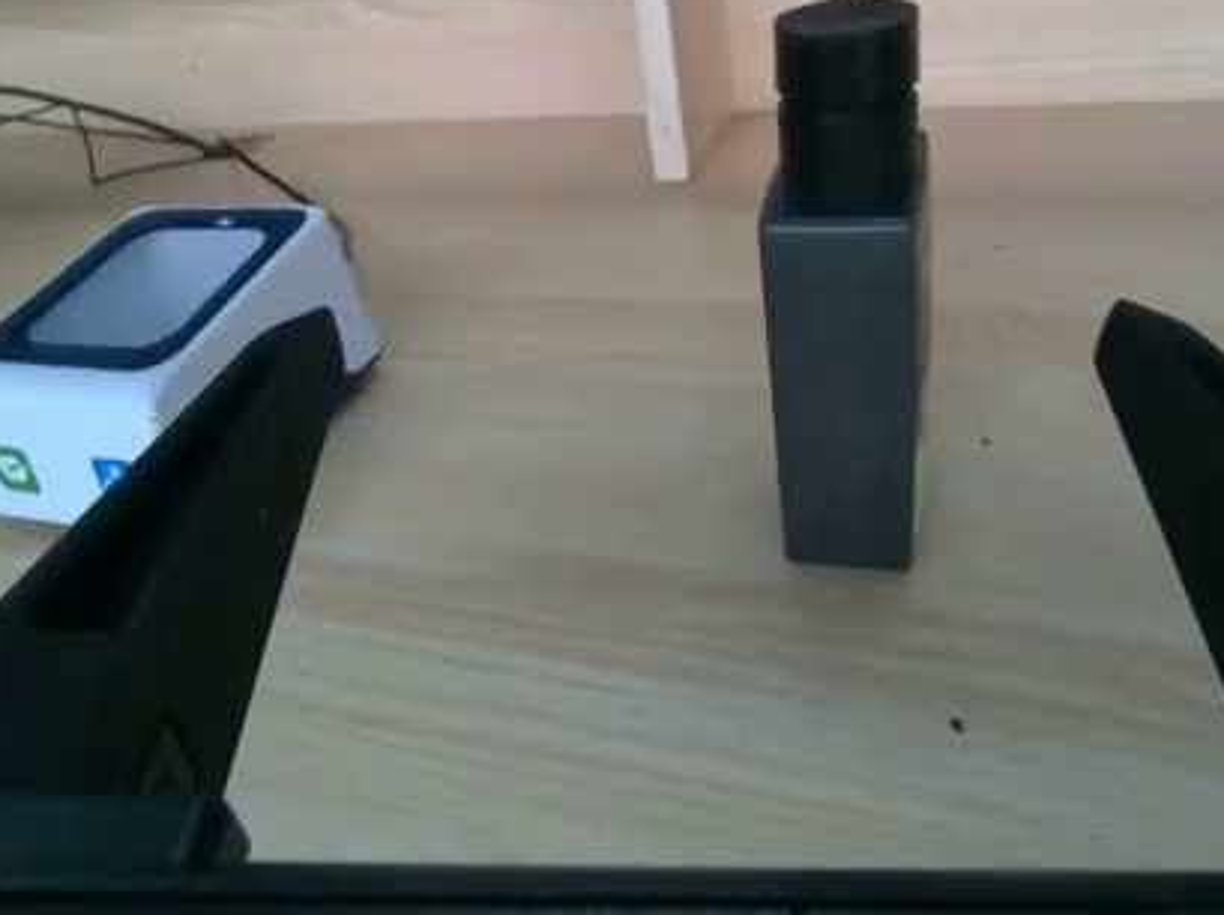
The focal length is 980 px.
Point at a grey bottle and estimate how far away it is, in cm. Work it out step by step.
Position in the image: (842, 351)
Opposite edges: (761, 278), (926, 278)
Span in pixels = 926 - 761 = 165 px
True span ≈ 3.5 cm
Depth = focal length · true span / span in pixels = 980 · 3.5 / 165 = 20.8 cm
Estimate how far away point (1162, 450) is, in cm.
10.3
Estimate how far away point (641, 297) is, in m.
0.393
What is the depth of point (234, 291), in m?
0.309
